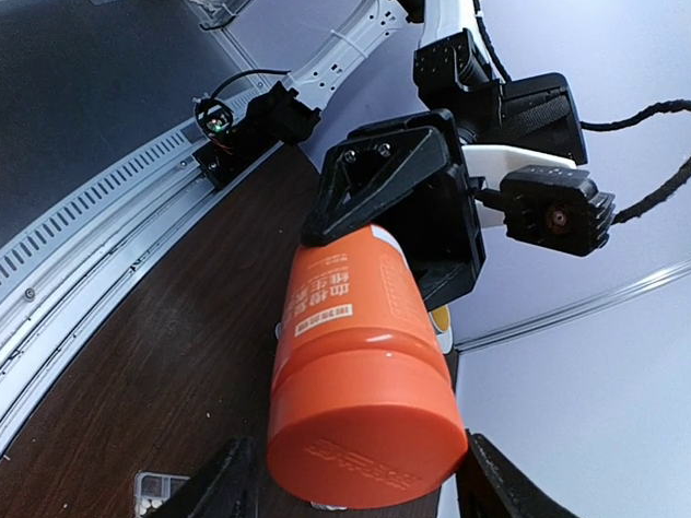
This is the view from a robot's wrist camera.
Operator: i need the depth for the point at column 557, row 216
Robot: 145mm
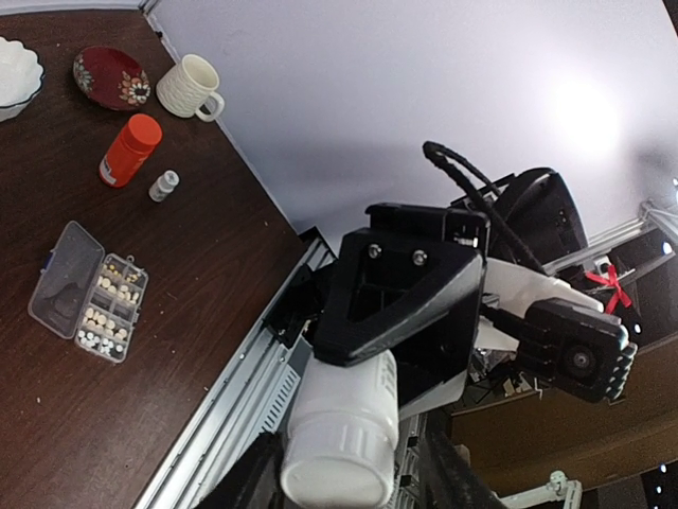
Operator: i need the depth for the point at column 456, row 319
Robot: 160mm
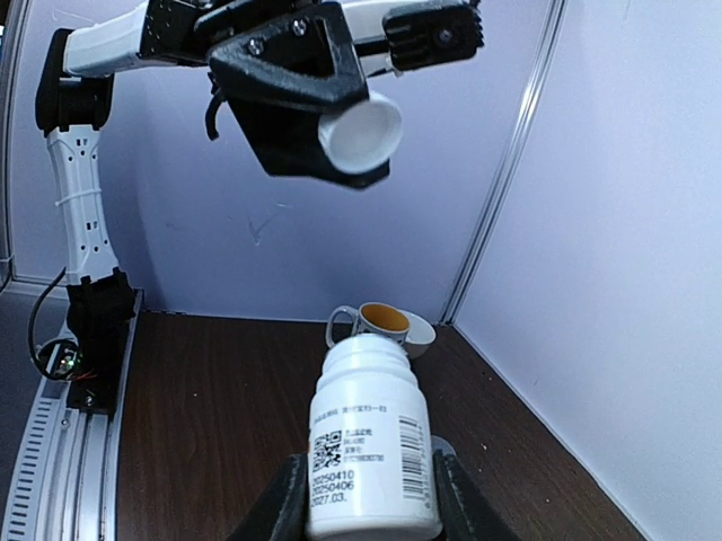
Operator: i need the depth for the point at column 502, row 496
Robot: 461mm
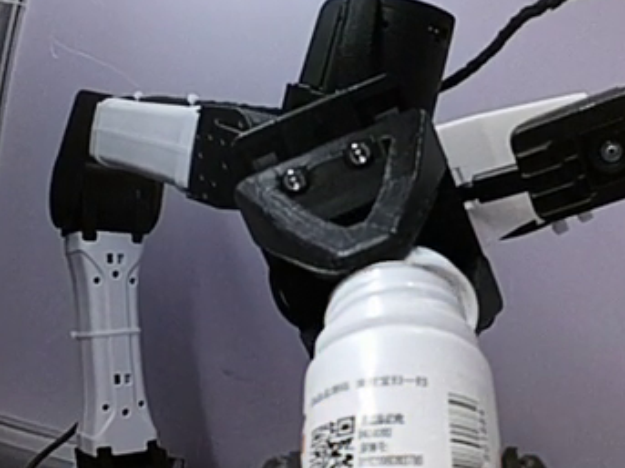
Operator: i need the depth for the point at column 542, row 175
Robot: 197mm
